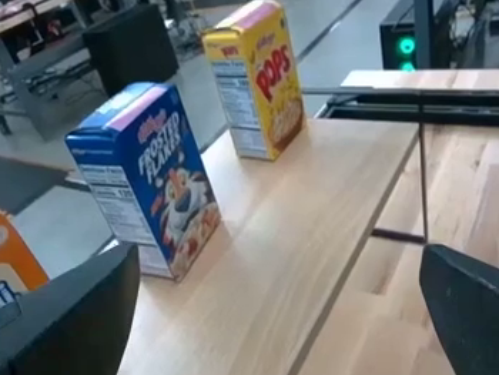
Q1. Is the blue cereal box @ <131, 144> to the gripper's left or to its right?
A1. Hmm, left.

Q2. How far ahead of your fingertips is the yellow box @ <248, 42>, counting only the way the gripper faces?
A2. 0.295 m ahead.

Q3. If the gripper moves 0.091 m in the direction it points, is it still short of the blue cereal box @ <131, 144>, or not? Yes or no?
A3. Yes

